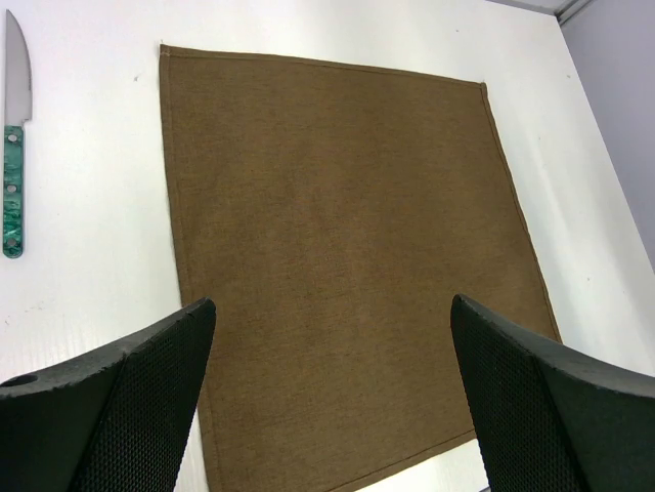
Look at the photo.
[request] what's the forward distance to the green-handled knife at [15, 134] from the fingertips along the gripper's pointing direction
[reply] Looks like 0.215 m.
